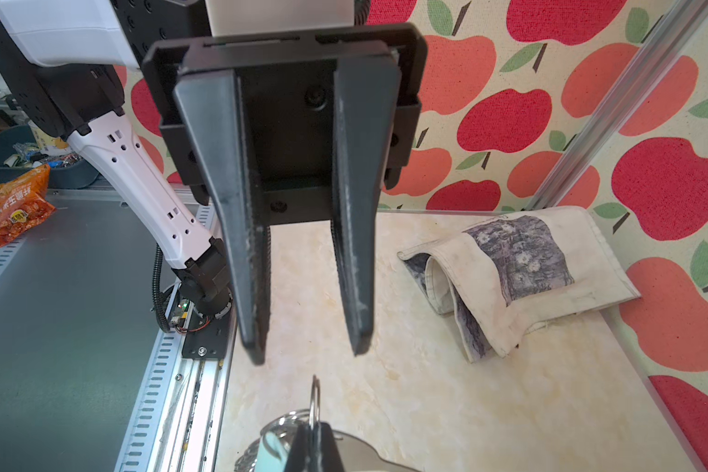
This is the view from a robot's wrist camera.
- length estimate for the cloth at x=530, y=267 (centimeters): 34.8
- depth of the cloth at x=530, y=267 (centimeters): 57.4
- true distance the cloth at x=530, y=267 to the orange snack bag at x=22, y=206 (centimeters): 100.5
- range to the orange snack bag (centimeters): 63.2
